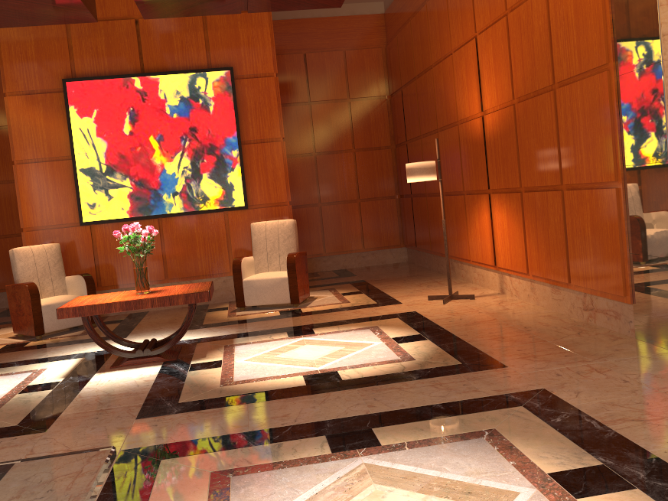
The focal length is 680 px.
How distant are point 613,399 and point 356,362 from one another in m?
1.83

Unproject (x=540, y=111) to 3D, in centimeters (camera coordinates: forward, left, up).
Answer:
(561, -172, 116)

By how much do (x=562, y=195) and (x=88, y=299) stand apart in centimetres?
396

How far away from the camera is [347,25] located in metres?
10.6

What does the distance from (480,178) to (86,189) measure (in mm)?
4600

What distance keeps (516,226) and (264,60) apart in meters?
3.86

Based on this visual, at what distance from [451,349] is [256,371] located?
140cm

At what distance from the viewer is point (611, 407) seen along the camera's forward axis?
3.38 metres

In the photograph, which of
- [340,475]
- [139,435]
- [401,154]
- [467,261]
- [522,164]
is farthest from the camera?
[401,154]

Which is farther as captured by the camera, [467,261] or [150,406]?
[467,261]

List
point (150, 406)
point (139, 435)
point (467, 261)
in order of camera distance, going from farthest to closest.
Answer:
point (467, 261) > point (150, 406) > point (139, 435)

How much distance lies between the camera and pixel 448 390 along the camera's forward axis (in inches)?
155

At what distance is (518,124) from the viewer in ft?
19.9

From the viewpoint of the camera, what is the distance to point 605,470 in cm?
268

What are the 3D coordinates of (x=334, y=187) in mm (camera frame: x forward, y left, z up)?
(10742, -1, 1009)

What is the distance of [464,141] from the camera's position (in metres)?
7.55

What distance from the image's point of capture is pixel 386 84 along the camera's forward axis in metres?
10.8

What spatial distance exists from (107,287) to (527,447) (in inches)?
252

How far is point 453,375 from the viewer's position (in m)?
4.22

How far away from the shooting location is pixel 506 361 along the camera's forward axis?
14.5ft

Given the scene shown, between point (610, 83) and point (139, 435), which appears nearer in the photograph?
point (139, 435)

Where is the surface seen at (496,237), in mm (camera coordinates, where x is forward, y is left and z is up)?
(6903, -1664, 133)
